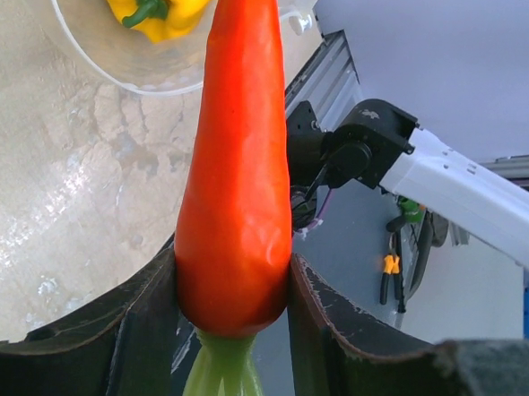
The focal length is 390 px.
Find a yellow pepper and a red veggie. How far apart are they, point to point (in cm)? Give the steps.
Yellow pepper: at (158, 4), depth ~ 27.0 cm
Red veggie: at (234, 219), depth ~ 12.2 cm
Difference in the image plane ~ 15.4 cm
Depth difference = 27.0 - 12.2 = 14.8 cm
Total distance = sqrt(difference in the image plane**2 + depth difference**2) = sqrt(15.4**2 + 14.8**2) = 21.4 cm
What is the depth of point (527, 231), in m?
0.356
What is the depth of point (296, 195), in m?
0.462
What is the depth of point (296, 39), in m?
0.537
